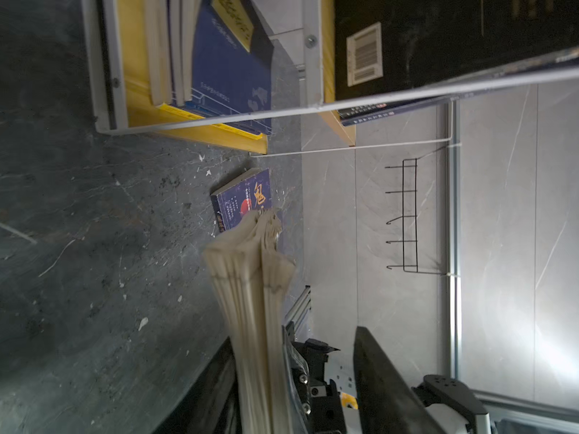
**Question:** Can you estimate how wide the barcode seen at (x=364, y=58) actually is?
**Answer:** 28 mm.

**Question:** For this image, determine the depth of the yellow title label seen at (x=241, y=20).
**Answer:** 284 mm.

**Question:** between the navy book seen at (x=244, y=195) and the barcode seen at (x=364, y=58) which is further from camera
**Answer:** The navy book.

